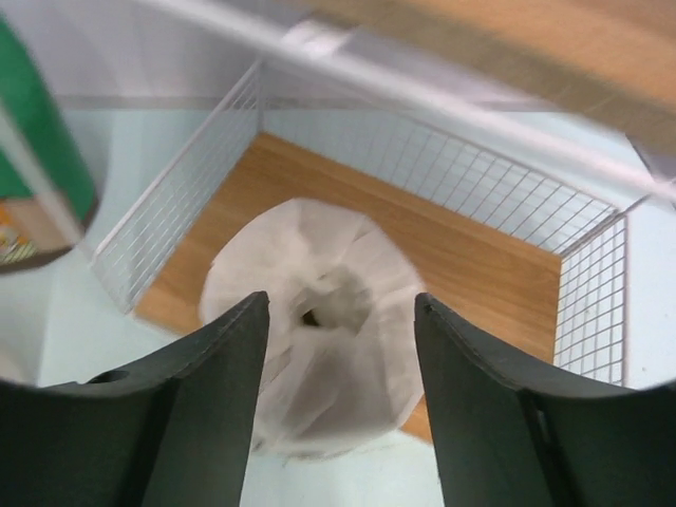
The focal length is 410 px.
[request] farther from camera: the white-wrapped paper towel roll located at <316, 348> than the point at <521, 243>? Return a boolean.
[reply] False
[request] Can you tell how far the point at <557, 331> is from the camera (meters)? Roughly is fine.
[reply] 0.33 meters
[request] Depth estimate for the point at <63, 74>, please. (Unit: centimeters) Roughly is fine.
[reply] 35 centimeters
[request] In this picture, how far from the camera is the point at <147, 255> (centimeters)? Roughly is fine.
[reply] 30 centimeters
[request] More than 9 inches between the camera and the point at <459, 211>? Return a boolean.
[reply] True
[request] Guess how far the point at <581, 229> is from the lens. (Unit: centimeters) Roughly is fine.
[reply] 34 centimeters
